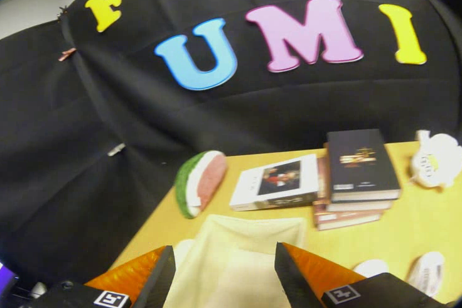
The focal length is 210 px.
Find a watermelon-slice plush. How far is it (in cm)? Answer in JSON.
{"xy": [200, 176], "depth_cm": 65.2}
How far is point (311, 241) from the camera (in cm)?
43.5
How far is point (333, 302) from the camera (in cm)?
5.7
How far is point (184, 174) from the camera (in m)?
0.659
